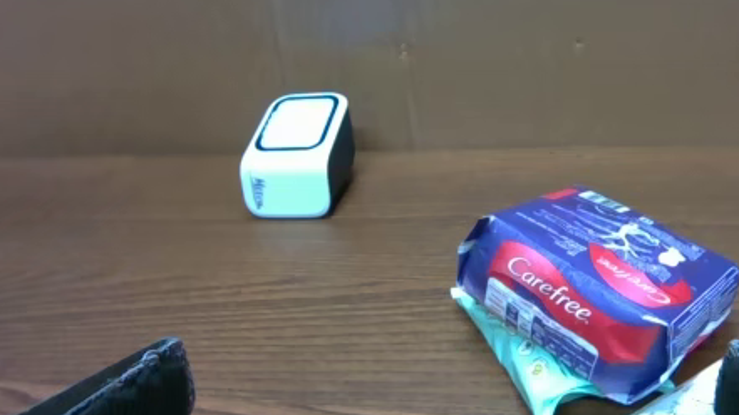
left or right of the jaws: the blue packet
Answer: right
fingertips to the white scanner under 30 centimetres? (Y/N)
Answer: N
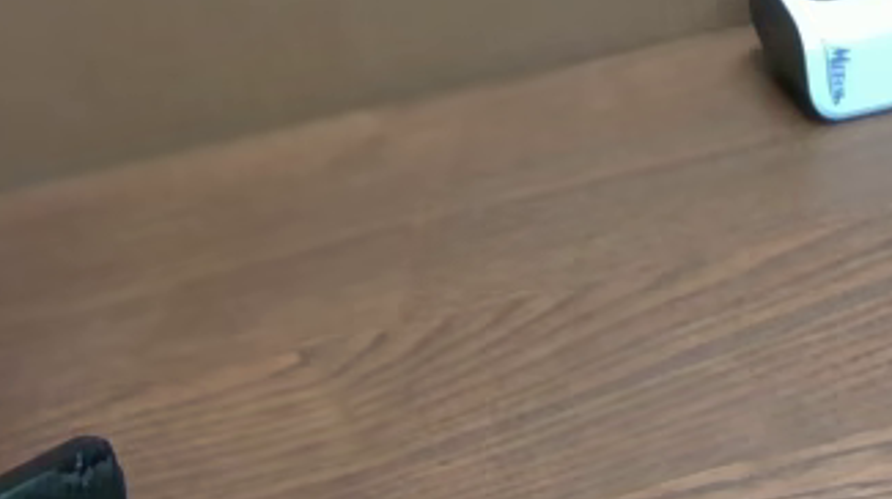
left or right of the jaws: the white barcode scanner
Answer: right
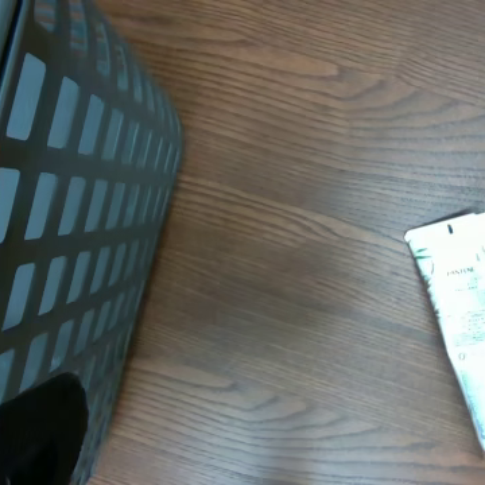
left or right of the jaws: the grey slatted basket seen at (50,202)
Answer: left
